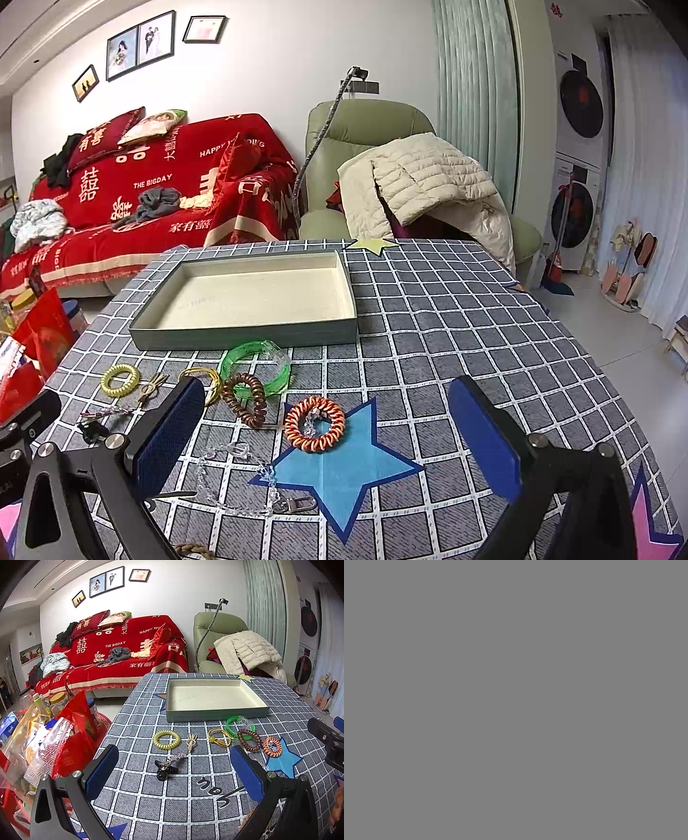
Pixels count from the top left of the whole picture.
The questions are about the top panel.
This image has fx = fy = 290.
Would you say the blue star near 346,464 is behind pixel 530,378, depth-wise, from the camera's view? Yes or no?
No.
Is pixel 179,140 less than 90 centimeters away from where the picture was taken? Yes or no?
No.
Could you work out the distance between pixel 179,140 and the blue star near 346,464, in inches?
76.7 inches.
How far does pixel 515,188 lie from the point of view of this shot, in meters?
1.233 meters.
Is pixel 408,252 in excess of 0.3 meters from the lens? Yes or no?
Yes.
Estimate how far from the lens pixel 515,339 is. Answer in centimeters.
33.3 centimeters.
